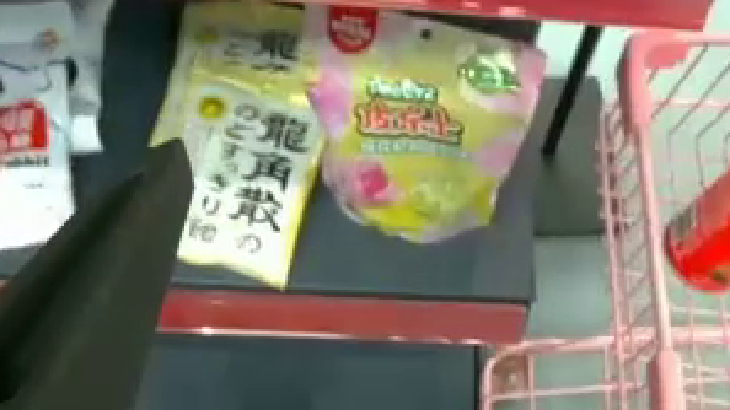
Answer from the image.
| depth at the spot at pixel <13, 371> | 0.09m |
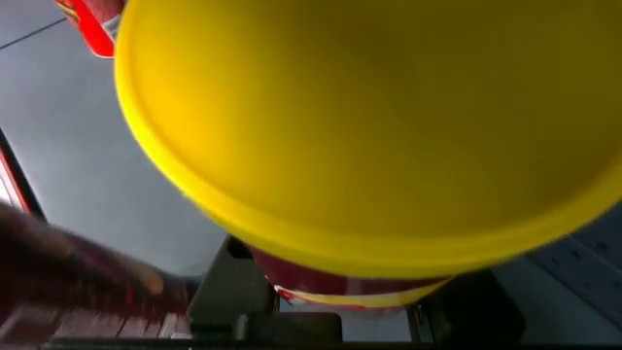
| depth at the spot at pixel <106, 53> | 0.38m |
